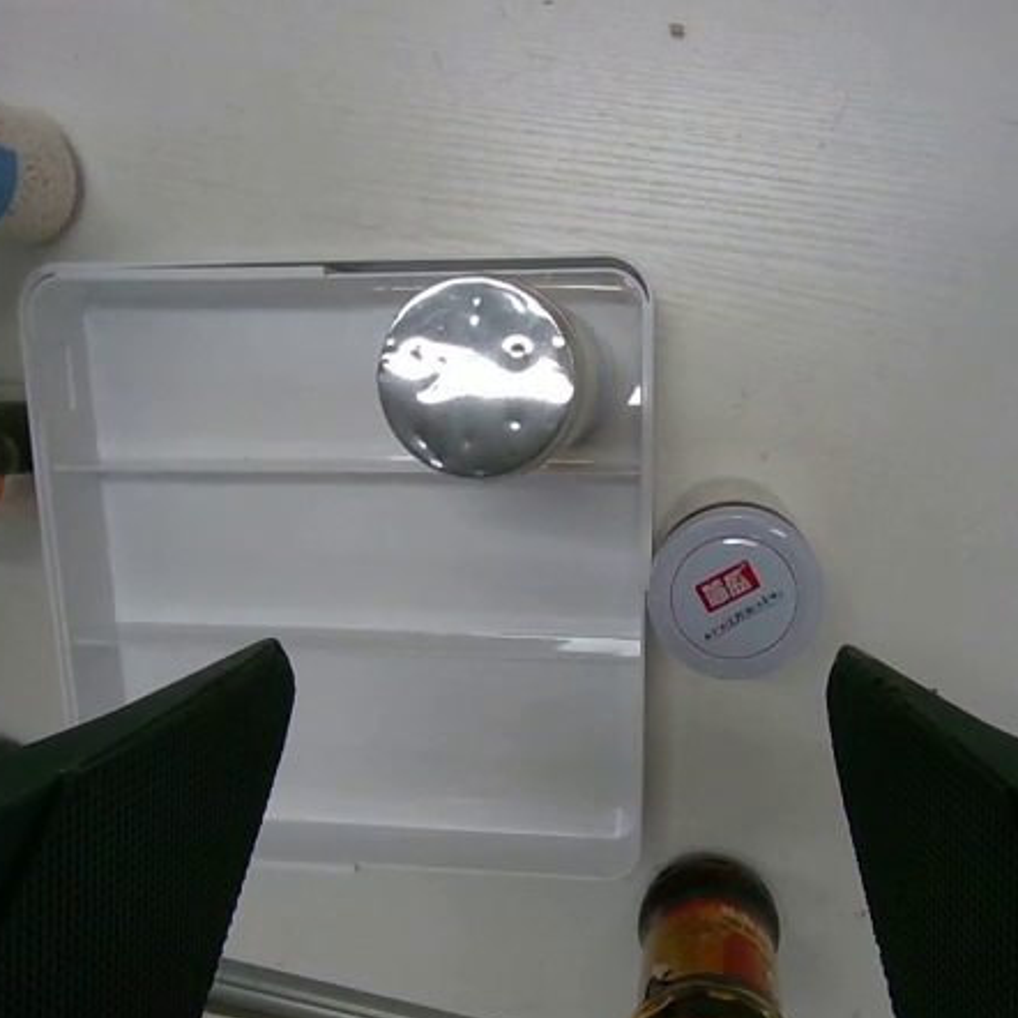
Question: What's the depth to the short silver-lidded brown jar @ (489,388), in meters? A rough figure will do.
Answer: Approx. 0.25 meters.

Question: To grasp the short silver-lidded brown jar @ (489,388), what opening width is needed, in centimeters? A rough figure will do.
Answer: Approx. 6 centimeters.

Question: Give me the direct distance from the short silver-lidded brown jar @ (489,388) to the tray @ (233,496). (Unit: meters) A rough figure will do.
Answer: Approx. 0.22 meters.

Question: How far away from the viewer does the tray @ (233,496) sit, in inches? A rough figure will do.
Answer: Approx. 17 inches.

